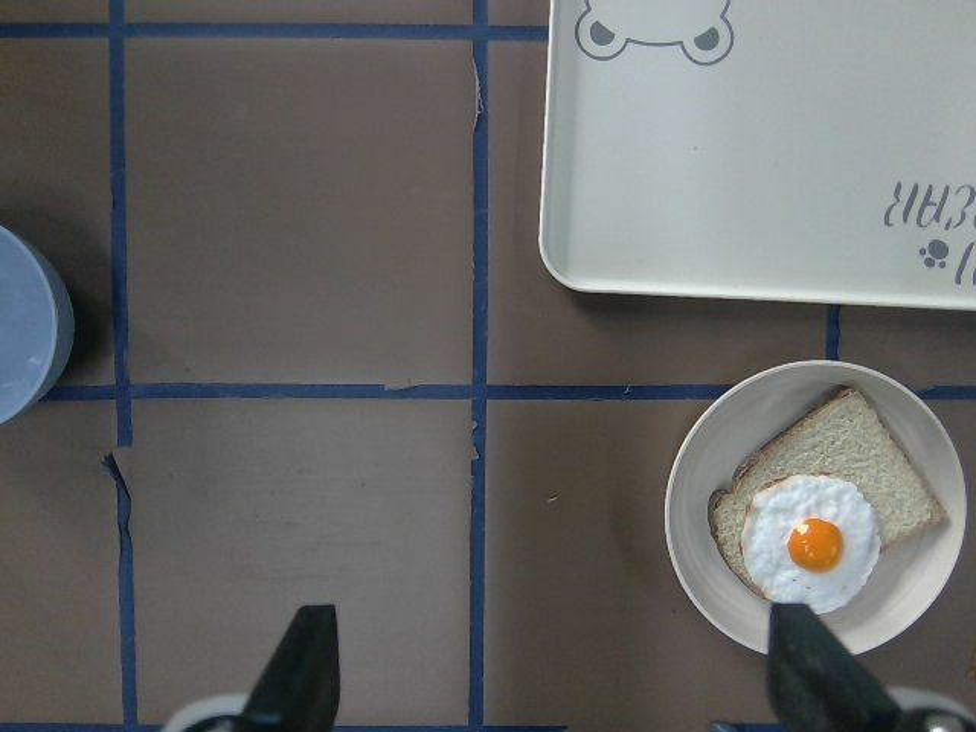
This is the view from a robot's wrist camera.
Does the bread lie on the left-hand or right-hand side of the gripper?
Answer: right
Along the tool's pointing axis, how far past the tip is the bread (centimetres)?
Answer: 30
